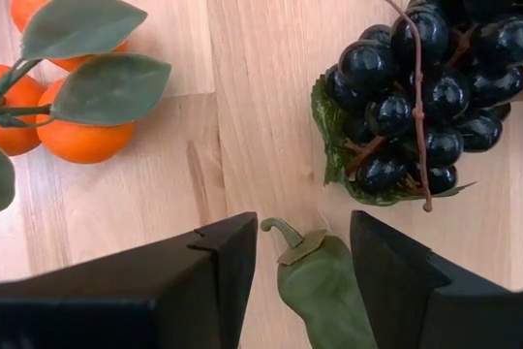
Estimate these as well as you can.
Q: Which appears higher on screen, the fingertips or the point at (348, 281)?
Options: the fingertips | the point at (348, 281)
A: the fingertips
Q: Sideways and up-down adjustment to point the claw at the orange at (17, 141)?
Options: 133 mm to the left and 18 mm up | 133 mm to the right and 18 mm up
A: 133 mm to the left and 18 mm up
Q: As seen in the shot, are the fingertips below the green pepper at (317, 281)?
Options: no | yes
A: no
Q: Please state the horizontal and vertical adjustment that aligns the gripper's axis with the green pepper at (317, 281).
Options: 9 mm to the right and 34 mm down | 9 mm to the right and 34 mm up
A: 9 mm to the right and 34 mm down
